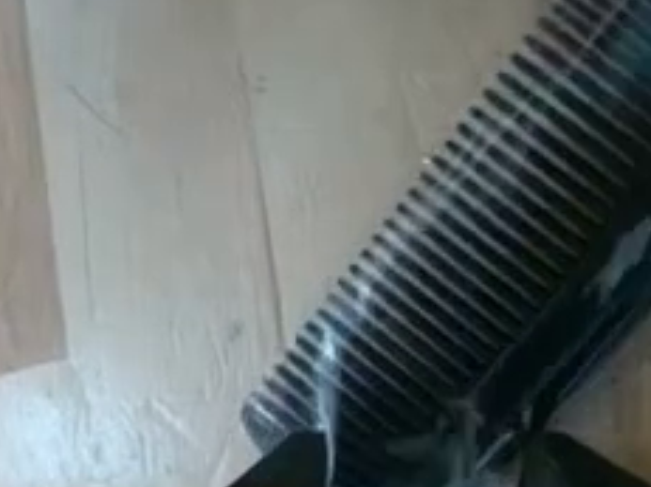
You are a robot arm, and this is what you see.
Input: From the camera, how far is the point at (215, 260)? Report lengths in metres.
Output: 0.134
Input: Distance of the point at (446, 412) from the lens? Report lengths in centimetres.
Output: 10.2
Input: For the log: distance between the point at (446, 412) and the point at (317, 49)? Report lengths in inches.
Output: 2.1
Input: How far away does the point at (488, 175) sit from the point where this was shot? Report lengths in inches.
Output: 3.9
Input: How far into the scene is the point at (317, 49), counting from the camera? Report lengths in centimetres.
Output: 12.8
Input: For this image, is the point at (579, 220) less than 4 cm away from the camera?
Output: No
